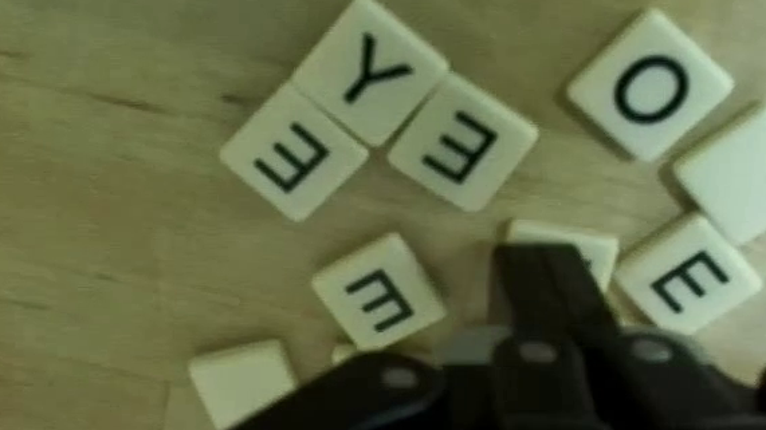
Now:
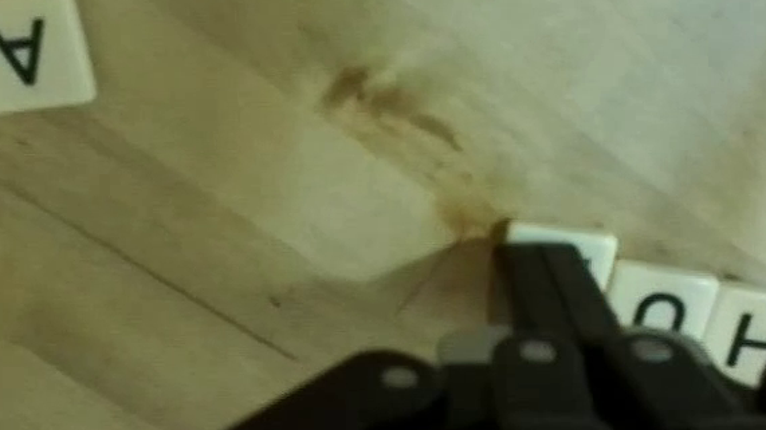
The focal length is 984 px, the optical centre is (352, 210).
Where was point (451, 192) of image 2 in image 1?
out of view
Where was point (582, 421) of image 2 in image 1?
on the gripper
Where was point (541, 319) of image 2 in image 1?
on the gripper
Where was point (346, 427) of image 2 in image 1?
on the gripper
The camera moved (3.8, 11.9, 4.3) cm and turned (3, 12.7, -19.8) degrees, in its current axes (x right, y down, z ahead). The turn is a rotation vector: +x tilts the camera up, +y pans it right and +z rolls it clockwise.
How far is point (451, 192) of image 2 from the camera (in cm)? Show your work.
In image 1: out of view, so can't triangulate
Depth by eye: about 17.0 cm
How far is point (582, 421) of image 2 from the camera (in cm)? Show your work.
In image 1: it moves with the camera, so can't triangulate
Depth by eye: about 10.4 cm
